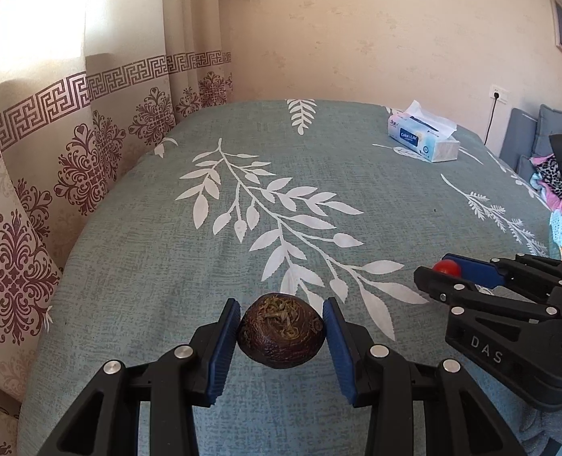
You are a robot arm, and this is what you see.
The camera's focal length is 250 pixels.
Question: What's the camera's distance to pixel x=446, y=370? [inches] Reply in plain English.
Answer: 2.3 in from the camera.

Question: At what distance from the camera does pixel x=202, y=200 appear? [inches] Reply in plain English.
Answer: 10.6 in.

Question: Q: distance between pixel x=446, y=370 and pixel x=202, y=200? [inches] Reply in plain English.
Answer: Just about 10.5 in.

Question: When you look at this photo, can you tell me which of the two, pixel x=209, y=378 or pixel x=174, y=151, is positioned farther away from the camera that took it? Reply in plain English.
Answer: Pixel x=174, y=151 is more distant.

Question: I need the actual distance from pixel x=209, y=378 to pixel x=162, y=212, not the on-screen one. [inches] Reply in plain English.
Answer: 8.7 in

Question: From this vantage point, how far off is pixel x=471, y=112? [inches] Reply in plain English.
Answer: 39.5 in.

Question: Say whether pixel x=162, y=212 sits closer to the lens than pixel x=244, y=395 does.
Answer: No.

